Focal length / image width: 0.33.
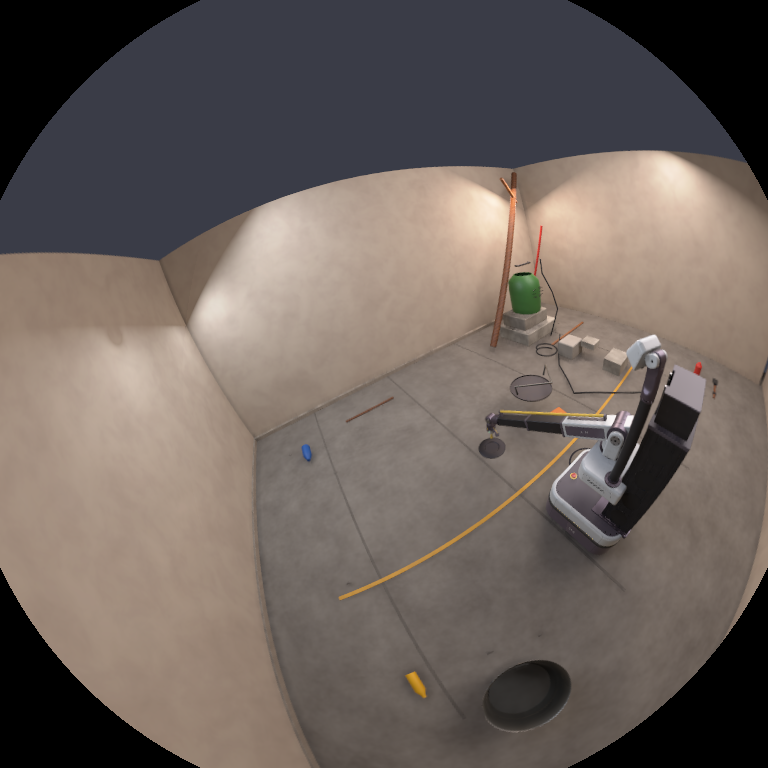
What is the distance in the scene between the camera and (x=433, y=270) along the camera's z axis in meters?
3.063

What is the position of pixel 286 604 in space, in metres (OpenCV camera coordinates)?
(-0.648, 1.465, 1.170)

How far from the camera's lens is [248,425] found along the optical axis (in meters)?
2.874

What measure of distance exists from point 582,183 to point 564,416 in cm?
357.0

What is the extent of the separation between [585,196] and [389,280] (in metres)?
3.181

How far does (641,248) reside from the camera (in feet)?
5.758

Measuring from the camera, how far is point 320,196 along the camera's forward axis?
7.248 ft

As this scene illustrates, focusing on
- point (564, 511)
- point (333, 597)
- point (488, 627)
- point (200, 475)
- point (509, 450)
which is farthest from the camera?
point (509, 450)

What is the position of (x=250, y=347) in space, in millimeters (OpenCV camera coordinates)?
(-1481, -405, 2565)

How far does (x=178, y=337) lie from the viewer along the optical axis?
1.909m

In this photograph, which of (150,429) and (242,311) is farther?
(242,311)

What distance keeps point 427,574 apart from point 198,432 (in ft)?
6.511

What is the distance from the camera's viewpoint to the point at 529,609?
0.810 m

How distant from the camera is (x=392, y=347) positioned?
10.699ft

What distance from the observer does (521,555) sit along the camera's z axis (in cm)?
109.9

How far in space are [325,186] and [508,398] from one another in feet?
9.666

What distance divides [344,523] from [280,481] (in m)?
0.911

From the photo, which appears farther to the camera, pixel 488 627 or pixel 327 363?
pixel 327 363

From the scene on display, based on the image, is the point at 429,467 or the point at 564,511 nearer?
the point at 564,511

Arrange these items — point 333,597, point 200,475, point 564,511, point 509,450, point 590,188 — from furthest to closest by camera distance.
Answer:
point 590,188 > point 509,450 > point 200,475 > point 333,597 > point 564,511

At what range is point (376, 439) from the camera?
238.6cm

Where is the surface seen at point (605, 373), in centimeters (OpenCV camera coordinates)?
(234.3, -11.1, 200.2)

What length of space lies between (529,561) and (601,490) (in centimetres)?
61.4
